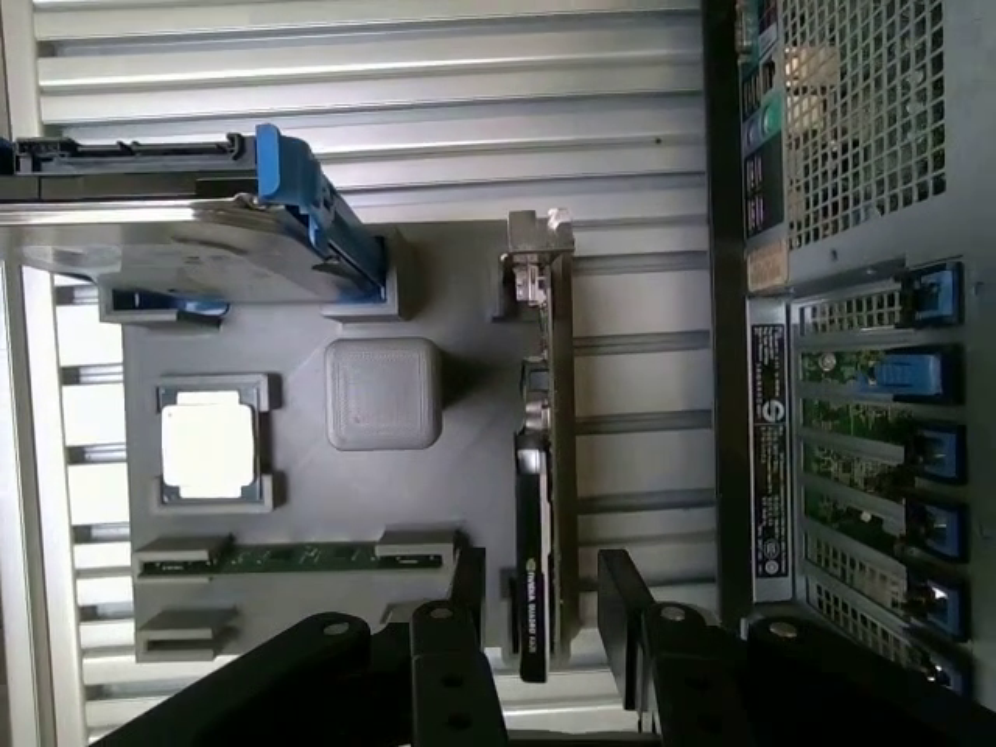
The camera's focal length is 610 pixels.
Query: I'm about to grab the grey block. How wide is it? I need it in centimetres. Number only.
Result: 2.9
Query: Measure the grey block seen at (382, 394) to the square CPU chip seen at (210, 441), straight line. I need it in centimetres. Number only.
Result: 16.3
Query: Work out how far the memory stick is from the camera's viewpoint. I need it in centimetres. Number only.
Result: 28.4
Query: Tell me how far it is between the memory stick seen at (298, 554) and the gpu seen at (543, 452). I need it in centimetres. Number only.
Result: 13.7
